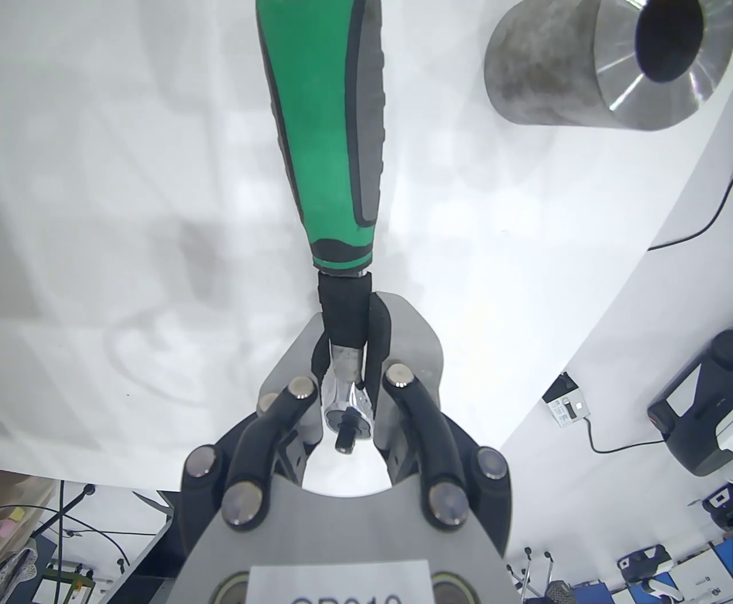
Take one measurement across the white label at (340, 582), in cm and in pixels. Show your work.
Actual size ≈ 3.3 cm
Endpoints: (248, 582), (431, 582)
Apparent size = 431 - 248 = 183 px
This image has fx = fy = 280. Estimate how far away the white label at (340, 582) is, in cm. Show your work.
Depth = focal length · actual size / apparent size = 280 · 3.3 / 183 = 5.0 cm
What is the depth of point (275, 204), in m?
0.111
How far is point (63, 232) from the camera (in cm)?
11.2
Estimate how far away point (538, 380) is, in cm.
17.8
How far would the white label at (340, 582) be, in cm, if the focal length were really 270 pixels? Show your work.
Depth = focal length · actual size / apparent size = 270 · 3.3 / 183 = 4.9 cm
